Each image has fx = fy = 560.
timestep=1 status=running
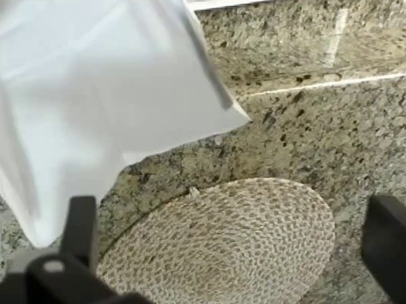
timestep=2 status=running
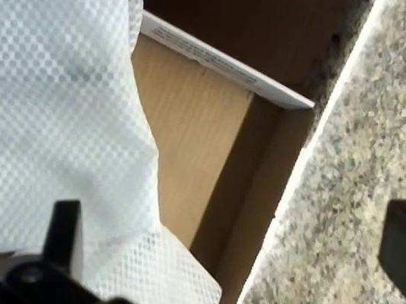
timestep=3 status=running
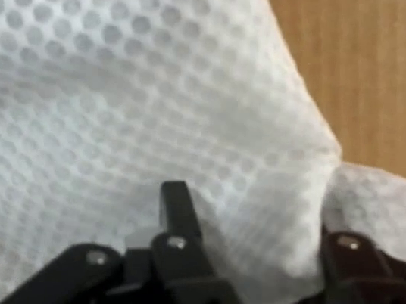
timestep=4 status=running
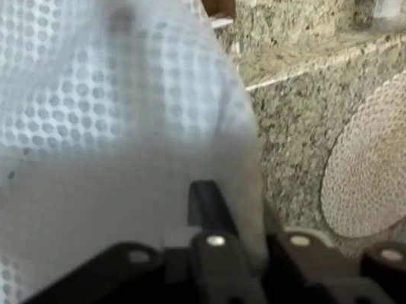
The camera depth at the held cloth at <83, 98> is 17.8 centimeters.
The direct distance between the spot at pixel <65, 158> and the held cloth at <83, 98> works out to 2.1 centimeters.
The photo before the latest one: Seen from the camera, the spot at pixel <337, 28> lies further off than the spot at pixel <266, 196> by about 4.9 centimeters.
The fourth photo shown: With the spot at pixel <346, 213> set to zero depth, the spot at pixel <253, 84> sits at -27.9 centimeters.
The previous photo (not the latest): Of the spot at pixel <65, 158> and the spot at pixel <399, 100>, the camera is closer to the spot at pixel <65, 158>.
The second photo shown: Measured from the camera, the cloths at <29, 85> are 34.0 centimeters away.
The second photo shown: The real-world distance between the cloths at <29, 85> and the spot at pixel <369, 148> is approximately 32.7 centimeters.
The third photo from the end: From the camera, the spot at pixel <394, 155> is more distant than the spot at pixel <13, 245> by 19.8 centimeters.
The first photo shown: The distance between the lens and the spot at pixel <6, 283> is 11.6 centimeters.
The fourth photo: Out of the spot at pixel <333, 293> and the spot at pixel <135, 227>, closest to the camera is the spot at pixel <333, 293>.
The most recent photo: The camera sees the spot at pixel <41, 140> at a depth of 18.0 centimeters.
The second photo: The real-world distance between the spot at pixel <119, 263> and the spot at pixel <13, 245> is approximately 7.2 centimeters.
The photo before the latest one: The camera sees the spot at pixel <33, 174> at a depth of 16.4 centimeters.
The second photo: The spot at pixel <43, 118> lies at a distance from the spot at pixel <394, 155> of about 34.7 centimeters.
